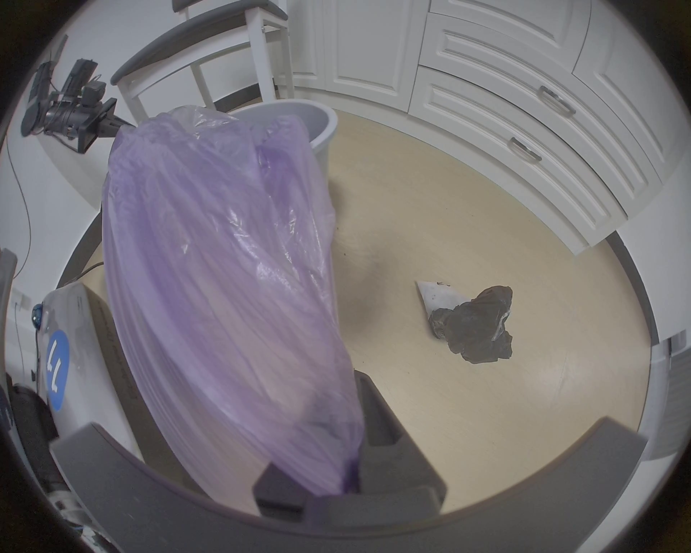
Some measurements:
Give me the range from the camera to the spot at pixel <433, 148>. Answer in a sentence.
The spot at pixel <433, 148> has a depth from the camera of 55.3 cm.
For the log: distance between the spot at pixel <414, 281> and the spot at pixel <421, 120>? Reply in plain English.
Straight-line distance, the spot at pixel <414, 281> to the spot at pixel <421, 120>: 59.2 cm.
Depth reading at the spot at pixel <414, 281>? Answer in a sentence.
Measured from the camera, the spot at pixel <414, 281> is 35.3 cm away.
Please tell me whether the spot at pixel <438, 313> or the spot at pixel <505, 293> is farther from the camera. Answer in a sentence.
Of the spot at pixel <438, 313> and the spot at pixel <505, 293>, the more remote from the camera is the spot at pixel <438, 313>.
does the spot at pixel <421, 120> sit further than 100 cm away from the lens
Write 1 for yes and 0 for no.
0
Find the distance between the spot at pixel <447, 406> and the camera. Answer in a sentence.
The range from the camera to the spot at pixel <447, 406> is 26.1 cm.
